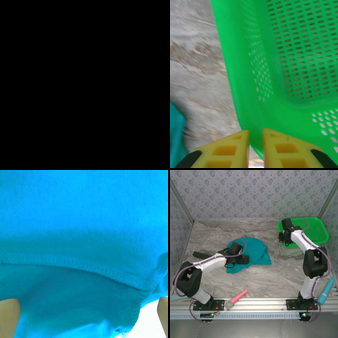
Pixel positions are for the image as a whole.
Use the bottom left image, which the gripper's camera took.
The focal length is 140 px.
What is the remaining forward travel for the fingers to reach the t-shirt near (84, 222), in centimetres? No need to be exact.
3 centimetres
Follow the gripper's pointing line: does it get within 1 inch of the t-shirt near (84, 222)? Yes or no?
No
